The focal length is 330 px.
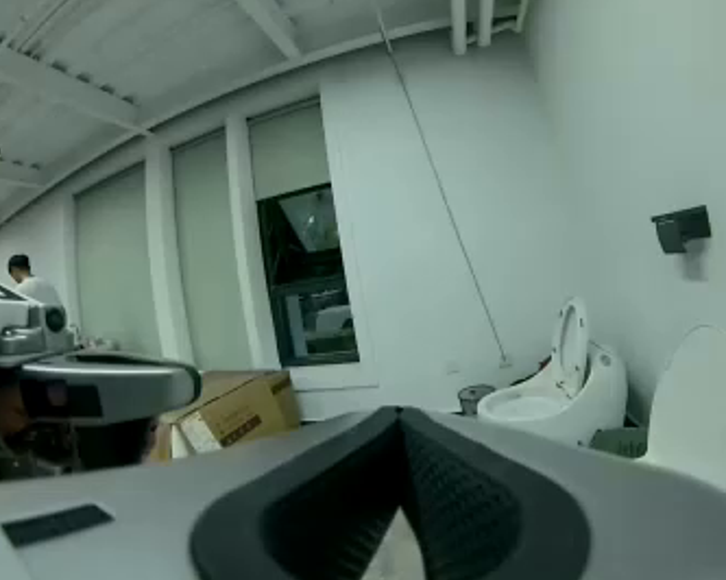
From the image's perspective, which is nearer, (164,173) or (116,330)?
(164,173)

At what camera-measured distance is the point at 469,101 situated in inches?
76.32

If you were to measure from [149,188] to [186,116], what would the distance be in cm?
77.3

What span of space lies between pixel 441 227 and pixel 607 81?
1.283 meters

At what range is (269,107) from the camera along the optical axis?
2.497 meters

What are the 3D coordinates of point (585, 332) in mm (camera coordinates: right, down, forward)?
(889, 194, 1156)

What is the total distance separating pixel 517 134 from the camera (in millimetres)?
1868

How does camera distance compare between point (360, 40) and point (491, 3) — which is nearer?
point (491, 3)

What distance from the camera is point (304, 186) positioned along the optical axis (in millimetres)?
2547

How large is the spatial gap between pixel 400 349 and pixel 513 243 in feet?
3.406

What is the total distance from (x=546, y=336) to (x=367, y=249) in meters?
1.329

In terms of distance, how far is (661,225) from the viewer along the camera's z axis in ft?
2.673

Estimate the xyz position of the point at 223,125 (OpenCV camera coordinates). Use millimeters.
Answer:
(-1279, -1432, 2619)

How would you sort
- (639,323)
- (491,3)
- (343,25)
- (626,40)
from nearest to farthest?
(626,40), (639,323), (491,3), (343,25)

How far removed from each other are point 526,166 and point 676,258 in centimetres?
122.8

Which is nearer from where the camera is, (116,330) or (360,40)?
(360,40)

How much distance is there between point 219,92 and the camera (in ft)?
7.594

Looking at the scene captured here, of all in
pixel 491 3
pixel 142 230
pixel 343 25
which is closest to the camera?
pixel 491 3

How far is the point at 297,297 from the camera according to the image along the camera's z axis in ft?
8.821

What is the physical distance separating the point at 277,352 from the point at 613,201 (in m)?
2.594

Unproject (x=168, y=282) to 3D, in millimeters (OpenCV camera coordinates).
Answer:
(-1772, -36, 2819)

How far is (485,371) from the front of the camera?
2.074m

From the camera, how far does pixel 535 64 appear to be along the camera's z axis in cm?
171.9
